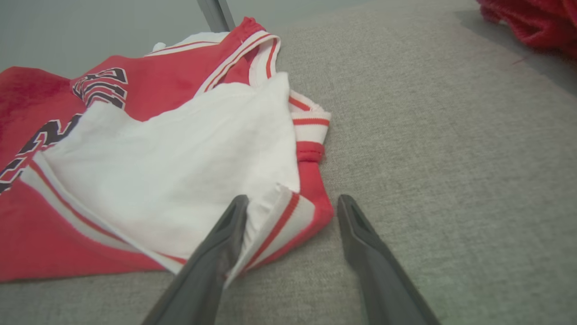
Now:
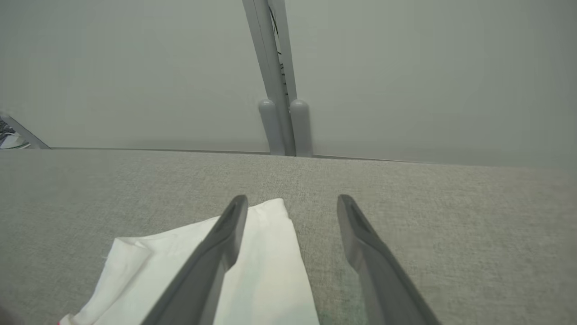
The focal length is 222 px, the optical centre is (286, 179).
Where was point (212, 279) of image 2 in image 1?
on the gripper
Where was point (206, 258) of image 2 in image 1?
on the gripper
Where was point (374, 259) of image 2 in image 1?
on the gripper
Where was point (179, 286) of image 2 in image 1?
on the gripper
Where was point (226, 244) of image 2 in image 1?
on the gripper
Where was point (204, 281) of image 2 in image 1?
on the gripper
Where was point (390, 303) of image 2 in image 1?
on the gripper
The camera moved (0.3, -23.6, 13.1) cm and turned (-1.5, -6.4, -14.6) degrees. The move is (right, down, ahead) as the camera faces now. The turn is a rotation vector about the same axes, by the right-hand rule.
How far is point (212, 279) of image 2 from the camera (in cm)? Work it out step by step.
Match in image 1: it moves with the camera, so can't triangulate
Depth ~ 6.5 cm
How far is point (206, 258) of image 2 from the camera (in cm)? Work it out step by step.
Match in image 1: it moves with the camera, so can't triangulate
Depth ~ 6.9 cm
